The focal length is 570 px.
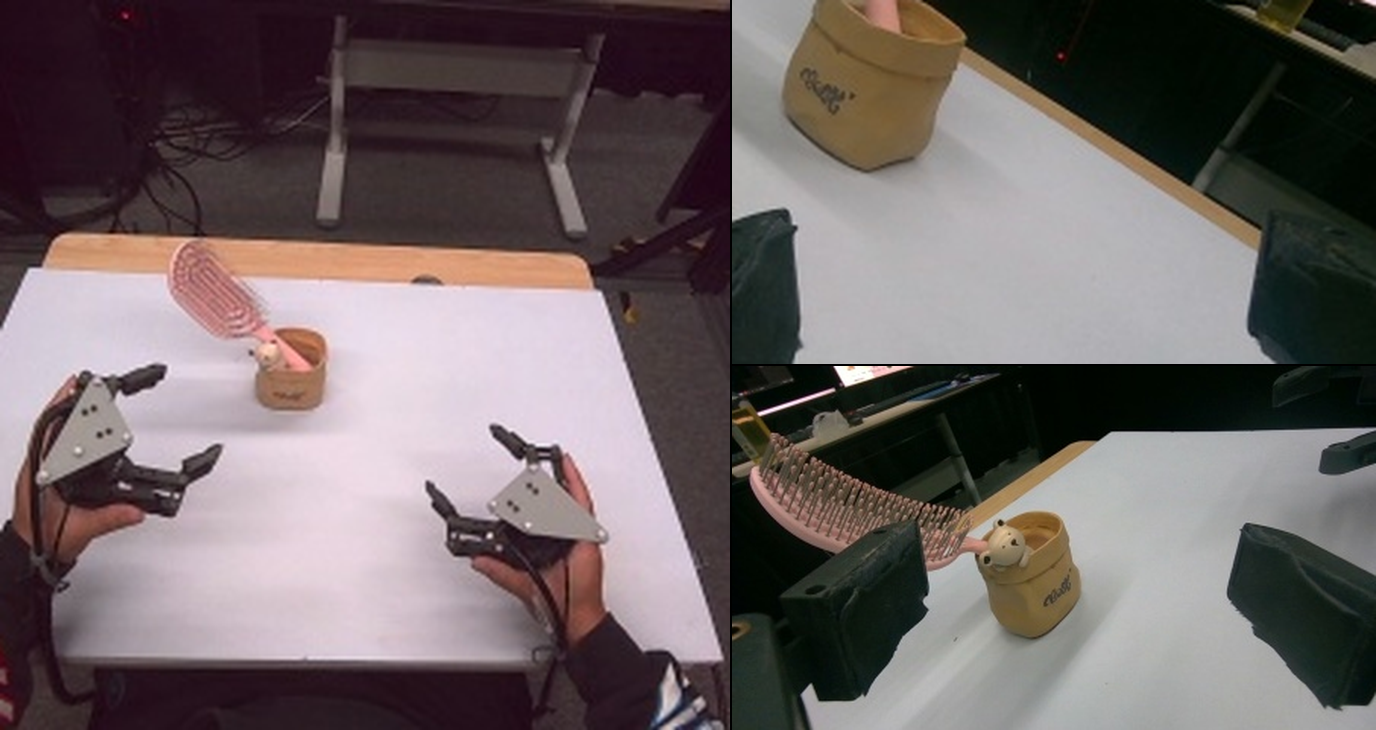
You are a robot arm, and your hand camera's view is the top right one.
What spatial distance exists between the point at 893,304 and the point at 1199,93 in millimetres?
1566

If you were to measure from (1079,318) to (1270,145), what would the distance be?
1544mm

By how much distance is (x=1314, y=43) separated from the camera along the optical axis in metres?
1.181

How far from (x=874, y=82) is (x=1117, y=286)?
160 millimetres

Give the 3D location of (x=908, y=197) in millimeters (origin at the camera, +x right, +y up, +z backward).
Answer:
(-75, -8, -286)

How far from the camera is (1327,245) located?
85 mm

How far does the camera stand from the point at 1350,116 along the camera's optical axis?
161.0 cm

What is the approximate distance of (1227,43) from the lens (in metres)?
1.635

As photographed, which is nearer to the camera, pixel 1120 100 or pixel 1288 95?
pixel 1288 95

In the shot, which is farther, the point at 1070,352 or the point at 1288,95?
the point at 1288,95

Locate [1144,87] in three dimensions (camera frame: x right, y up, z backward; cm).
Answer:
(25.8, 27.8, -175.0)

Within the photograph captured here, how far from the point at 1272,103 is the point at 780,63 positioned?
1.514m

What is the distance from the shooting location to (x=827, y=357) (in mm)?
183

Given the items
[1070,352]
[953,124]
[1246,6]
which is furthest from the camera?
[1246,6]

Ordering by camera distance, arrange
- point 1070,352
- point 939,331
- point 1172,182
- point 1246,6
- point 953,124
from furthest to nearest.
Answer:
point 1246,6 > point 1172,182 > point 953,124 > point 1070,352 > point 939,331

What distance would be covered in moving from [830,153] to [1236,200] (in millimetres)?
1581

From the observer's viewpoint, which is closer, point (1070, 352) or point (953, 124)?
point (1070, 352)

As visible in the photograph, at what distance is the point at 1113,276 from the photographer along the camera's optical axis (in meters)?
0.307

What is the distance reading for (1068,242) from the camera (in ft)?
1.042

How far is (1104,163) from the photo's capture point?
438 millimetres

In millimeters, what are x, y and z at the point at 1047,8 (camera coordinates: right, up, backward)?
(-27, 525, -1764)

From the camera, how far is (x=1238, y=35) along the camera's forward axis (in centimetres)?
111.4

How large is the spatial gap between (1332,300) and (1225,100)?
1.655m
